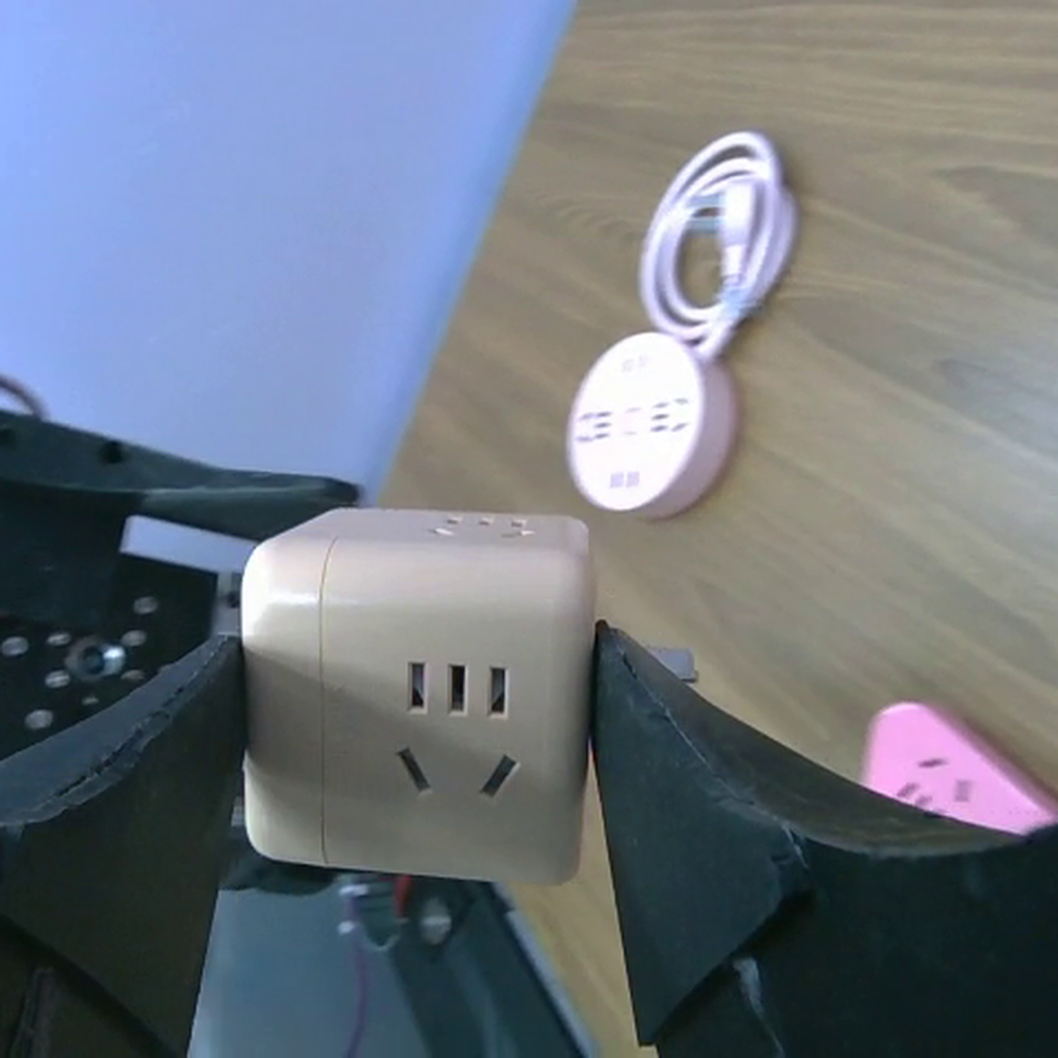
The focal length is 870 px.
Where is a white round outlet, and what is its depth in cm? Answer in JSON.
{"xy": [651, 435], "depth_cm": 46.7}
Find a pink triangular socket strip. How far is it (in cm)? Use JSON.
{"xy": [924, 761], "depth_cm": 32.2}
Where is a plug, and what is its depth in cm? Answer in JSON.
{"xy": [419, 640], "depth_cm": 13.6}
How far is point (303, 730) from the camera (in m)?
0.141
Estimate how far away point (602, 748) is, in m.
0.123
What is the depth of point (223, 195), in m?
0.657
